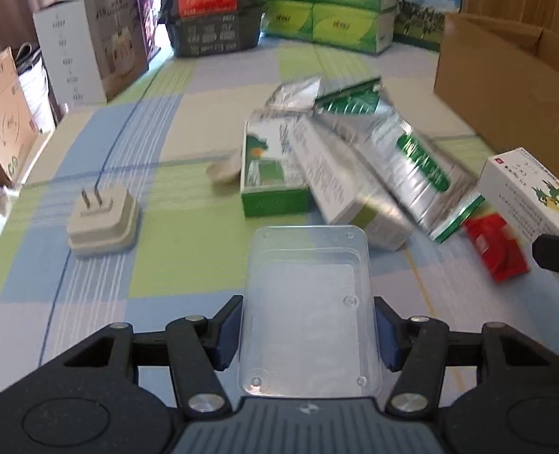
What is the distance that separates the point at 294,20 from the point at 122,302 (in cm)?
58.6

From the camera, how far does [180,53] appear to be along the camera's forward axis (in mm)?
572

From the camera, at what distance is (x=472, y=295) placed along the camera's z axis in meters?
0.22

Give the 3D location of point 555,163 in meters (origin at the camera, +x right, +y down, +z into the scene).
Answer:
(0.263, -0.060, 0.253)

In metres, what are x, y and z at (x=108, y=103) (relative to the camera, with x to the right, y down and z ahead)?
(-0.274, -0.191, 0.476)

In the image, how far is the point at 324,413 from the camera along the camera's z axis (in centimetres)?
5.8

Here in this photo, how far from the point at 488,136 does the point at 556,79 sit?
133 millimetres

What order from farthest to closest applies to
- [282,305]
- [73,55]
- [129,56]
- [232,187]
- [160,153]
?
[129,56] > [73,55] > [160,153] > [232,187] > [282,305]

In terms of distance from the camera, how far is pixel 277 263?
0.16 meters

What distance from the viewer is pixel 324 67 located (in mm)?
514

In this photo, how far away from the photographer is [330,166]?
0.24 m

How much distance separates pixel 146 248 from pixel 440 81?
0.43 m

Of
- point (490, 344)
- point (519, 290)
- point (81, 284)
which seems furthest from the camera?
point (81, 284)

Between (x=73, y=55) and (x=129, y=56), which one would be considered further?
(x=129, y=56)

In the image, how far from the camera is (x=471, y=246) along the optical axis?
0.839 feet

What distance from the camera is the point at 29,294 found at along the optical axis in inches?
9.59

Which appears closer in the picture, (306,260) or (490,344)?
(490,344)

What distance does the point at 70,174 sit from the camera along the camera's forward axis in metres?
0.36

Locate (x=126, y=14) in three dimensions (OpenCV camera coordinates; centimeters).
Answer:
(-25.5, -33.8, 44.6)

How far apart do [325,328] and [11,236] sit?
0.35 m

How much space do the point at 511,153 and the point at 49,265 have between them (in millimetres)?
372

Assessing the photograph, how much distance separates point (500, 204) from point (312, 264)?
119 millimetres
